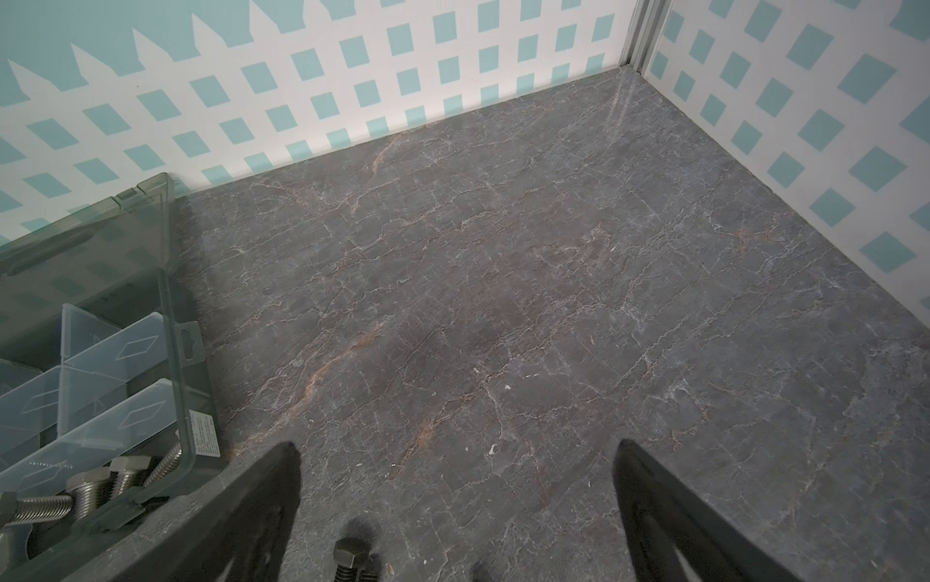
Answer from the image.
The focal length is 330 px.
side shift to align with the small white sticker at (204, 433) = left by 19 centimetres
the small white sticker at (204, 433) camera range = 25 centimetres
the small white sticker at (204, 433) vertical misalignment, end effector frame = down by 13 centimetres
